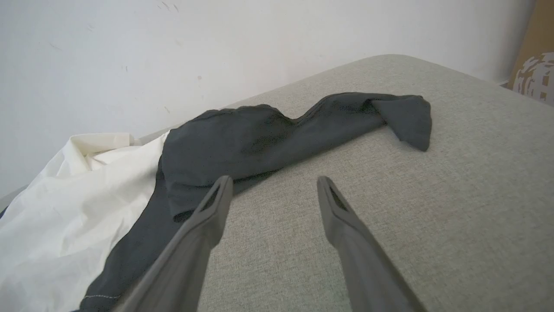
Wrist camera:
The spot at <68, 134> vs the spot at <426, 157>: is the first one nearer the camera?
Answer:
no
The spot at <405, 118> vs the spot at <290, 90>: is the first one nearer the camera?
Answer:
yes
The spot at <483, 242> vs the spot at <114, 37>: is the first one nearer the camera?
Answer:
yes
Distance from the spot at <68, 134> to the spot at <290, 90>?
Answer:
roughly 629mm
